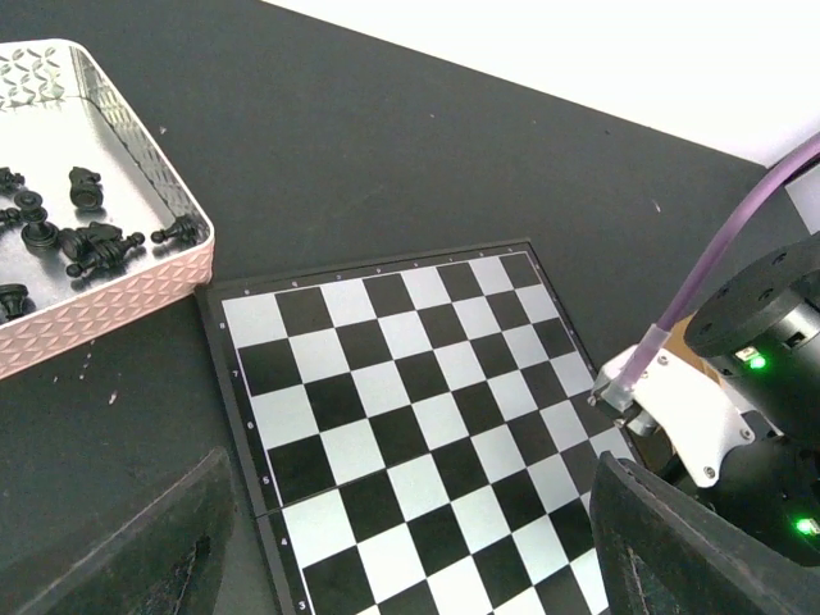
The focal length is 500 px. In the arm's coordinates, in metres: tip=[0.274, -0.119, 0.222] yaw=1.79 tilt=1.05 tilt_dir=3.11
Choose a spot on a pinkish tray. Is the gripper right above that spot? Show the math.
Pinkish tray: pixel (115, 292)
Going straight down, the gripper lands at: (259, 566)
Gap right in the image ~ -0.099 m
Gap up in the image ~ 0.121 m
Image right, in the arm's axes = (cos(yaw), sin(yaw)) = (cos(1.79), sin(1.79)) = (-0.217, 0.976)
Image up, in the arm's axes = (-sin(yaw), cos(yaw)) = (-0.976, -0.217)
Move = gap right * image right + gap up * image up = -0.099 * (-0.217, 0.976) + 0.121 * (-0.976, -0.217) = (-0.097, -0.123) m
Goal = tip + move = (0.274, -0.119) + (-0.097, -0.123) = (0.177, -0.242) m
Length of the move = sqrt((-0.097)**2 + (-0.123)**2) = 0.157 m
Lined up (within 0.02 m)? 0.157 >= 0.02, so no
